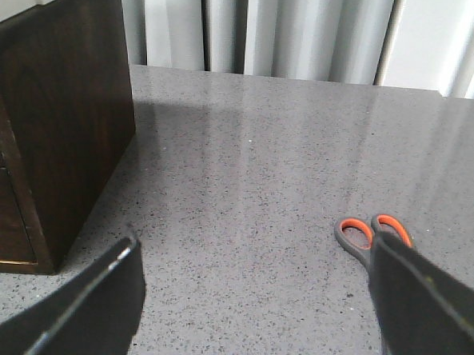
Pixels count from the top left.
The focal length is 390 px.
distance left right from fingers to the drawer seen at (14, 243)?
195 mm to the left.

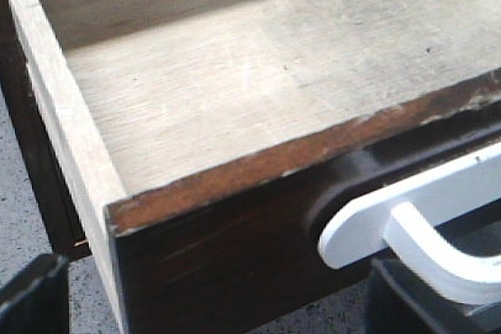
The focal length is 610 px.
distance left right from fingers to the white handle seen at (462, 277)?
63 mm to the right.

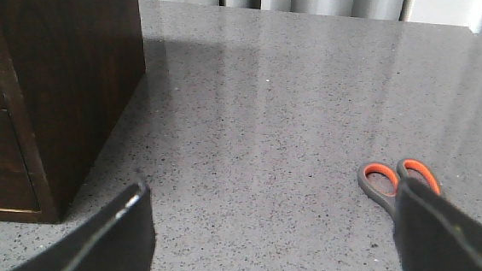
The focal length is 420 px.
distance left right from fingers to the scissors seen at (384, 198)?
101 mm to the right.

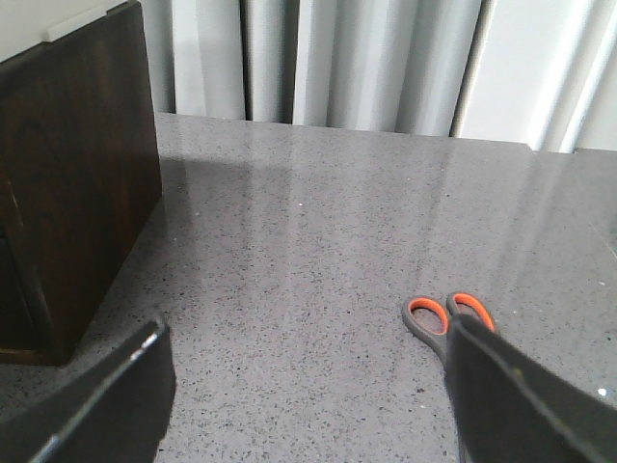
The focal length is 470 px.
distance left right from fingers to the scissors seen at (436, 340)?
102 mm to the right.

